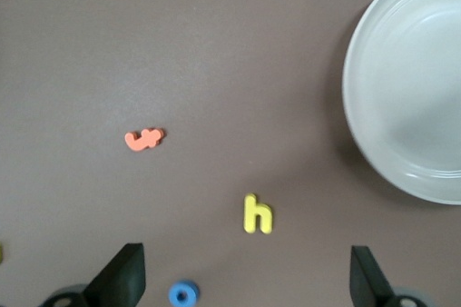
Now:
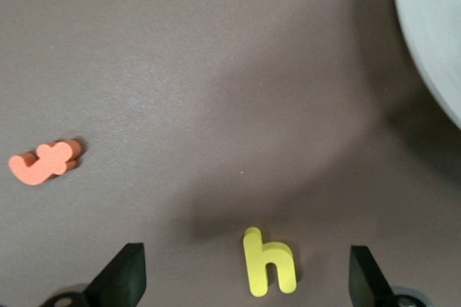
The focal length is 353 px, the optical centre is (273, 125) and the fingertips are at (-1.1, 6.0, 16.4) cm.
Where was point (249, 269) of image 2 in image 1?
[246, 216]
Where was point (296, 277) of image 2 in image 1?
[272, 226]
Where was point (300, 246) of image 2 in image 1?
[277, 209]
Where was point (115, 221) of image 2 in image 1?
[177, 179]
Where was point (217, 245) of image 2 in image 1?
[230, 200]
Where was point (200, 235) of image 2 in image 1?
[221, 193]
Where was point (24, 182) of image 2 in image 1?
[131, 148]
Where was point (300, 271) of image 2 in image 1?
[275, 223]
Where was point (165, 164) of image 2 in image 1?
[209, 151]
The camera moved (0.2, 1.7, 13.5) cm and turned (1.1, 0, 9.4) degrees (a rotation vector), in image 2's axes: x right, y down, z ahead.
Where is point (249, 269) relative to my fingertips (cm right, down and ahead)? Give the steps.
In image 1: (246, 216)
Lens distortion: small
With the camera's turn undone = (246, 216) rotated by (-1.1, 0, -9.4) degrees = (262, 226)
Shift in y = 226 − 269 = -43 px
Pixels from centre = 226 − 125 = 101 px
Depth = (focal length × move down − pixels from centre × move ahead) ÷ shift = (353 × 1.7 − 101 × 13.5) ÷ (-43) = (600.1 − 1363.5) ÷ (-43) = -763.4 ÷ (-43) = 17.8 cm
Right of the camera = (x − centre x) × depth ÷ focal length = (249 − 273) × 17.8 ÷ 353 = -1.2 cm
Down from the camera = (y − centre y) × depth ÷ focal length = (269 − 125) × 17.8 ÷ 353 = 7.3 cm
From the fingertips = (right, down, depth) − fingertips = (-1.2, 7.3, 17.8) − (-1.1, 6.0, 16.4) = (-0.1, 1.3, 1.4) cm
Between the fingers? maybe
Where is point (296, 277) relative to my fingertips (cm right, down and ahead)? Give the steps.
In image 1: (272, 226)
Lens distortion: small
With the camera's turn undone = (272, 226) rotated by (-1.1, 0, -9.4) degrees = (289, 232)
Shift in y = 232 − 277 = -45 px
Pixels from centre = 232 − 125 = 107 px
Depth = (focal length × move down − pixels from centre × move ahead) ÷ shift = (353 × 1.7 − 107 × 13.5) ÷ (-45) = (600.1 − 1444.5) ÷ (-45) = -844.4 ÷ (-45) = 18.8 cm
Right of the camera = (x − centre x) × depth ÷ focal length = (296 − 273) × 18.8 ÷ 353 = 1.2 cm
Down from the camera = (y − centre y) × depth ÷ focal length = (277 − 125) × 18.8 ÷ 353 = 8.1 cm
From the fingertips = (right, down, depth) − fingertips = (1.2, 8.1, 18.8) − (-1.1, 6.0, 16.4) = (2.3, 2.1, 2.4) cm
Between the fingers? no
